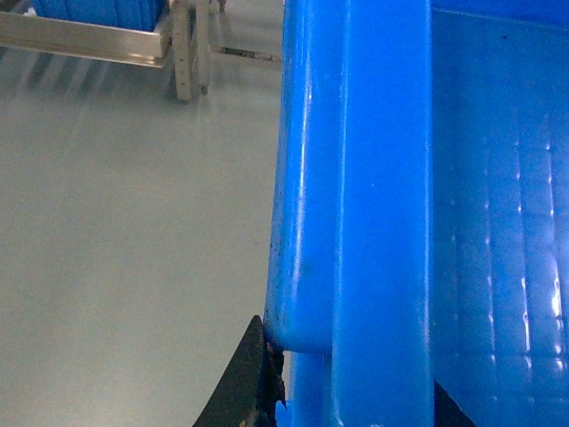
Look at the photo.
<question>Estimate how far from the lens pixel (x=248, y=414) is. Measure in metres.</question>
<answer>Pixel (x=248, y=414) sits about 0.063 m away.</answer>
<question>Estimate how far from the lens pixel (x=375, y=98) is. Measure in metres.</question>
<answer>Pixel (x=375, y=98) sits about 0.070 m away.</answer>
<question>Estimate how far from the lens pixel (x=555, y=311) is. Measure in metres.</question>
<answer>Pixel (x=555, y=311) sits about 0.233 m away.</answer>
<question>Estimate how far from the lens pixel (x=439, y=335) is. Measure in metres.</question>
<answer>Pixel (x=439, y=335) sits about 0.223 m away.</answer>
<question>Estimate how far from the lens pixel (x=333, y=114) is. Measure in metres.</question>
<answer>Pixel (x=333, y=114) sits about 0.074 m away.</answer>
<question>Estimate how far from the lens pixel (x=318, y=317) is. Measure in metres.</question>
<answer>Pixel (x=318, y=317) sits about 0.067 m away.</answer>
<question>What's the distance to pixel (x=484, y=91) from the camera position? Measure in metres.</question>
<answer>Its depth is about 0.259 m.</answer>
